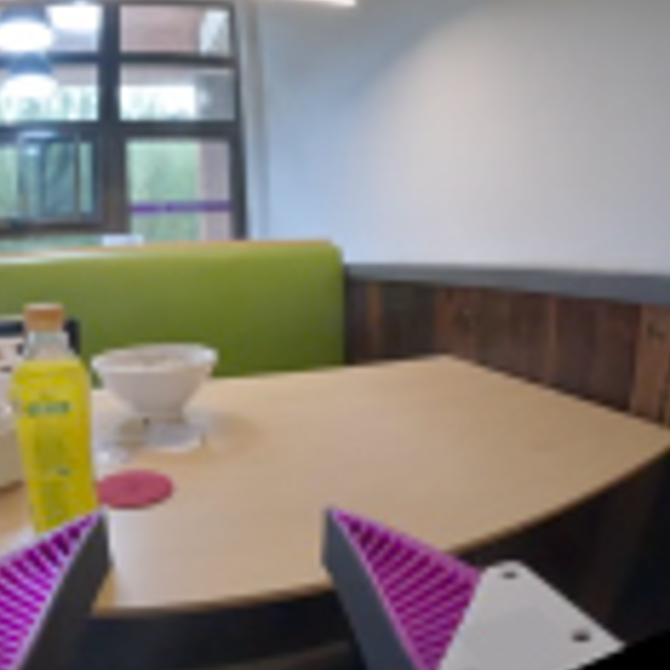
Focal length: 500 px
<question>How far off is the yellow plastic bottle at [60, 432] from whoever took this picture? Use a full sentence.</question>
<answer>In this image, the depth of the yellow plastic bottle at [60, 432] is roughly 0.32 m.</answer>
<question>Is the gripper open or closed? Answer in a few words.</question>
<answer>It is open.</answer>
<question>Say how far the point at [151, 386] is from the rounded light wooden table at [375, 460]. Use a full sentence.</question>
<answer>In the real scene, the point at [151, 386] and the rounded light wooden table at [375, 460] are separated by 0.34 m, point to point.</answer>
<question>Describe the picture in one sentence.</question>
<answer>A gripper with purple ribbed fingers faces a light wooden table holding a yellow bottle, a white bowl and a flat red disc, with a green bench, a window and a white wall behind.</answer>
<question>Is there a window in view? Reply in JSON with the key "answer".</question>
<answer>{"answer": "yes"}</answer>
